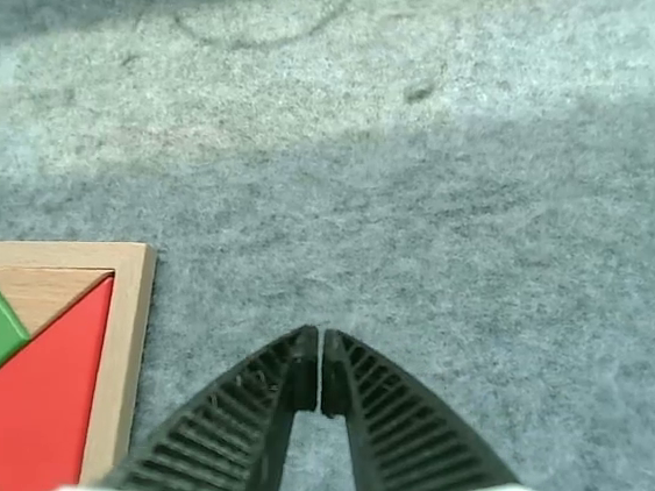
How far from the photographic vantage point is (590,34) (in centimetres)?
19.7

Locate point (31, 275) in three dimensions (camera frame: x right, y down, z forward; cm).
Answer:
(-10.0, 1.0, 18.5)

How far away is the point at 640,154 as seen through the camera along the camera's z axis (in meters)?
0.180

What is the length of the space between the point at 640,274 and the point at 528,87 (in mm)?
78

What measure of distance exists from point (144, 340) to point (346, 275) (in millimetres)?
72

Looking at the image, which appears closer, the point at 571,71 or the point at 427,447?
the point at 427,447

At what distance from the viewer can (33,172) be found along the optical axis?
0.209 meters

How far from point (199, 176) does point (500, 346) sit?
0.123 m

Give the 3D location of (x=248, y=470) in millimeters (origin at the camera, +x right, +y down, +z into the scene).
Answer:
(-12, 36, 84)

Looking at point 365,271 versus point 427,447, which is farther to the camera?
point 365,271

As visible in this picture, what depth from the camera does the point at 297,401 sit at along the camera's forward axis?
0.387 ft

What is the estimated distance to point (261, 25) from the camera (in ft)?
0.713

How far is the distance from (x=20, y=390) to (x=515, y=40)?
0.214 m

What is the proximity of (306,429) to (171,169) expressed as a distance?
107 mm

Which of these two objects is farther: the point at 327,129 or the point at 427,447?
the point at 327,129

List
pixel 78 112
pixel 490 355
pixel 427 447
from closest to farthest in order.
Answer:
pixel 427 447
pixel 490 355
pixel 78 112

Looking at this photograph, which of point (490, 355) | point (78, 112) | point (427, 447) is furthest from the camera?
point (78, 112)

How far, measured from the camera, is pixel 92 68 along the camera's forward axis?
22.1cm

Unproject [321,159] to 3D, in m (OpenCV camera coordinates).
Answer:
(-0.002, -0.032, 0.195)

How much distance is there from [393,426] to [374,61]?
0.501ft

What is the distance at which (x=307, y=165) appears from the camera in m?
0.195

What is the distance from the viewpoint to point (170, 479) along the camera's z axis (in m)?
0.082

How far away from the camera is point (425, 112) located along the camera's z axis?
0.641 ft
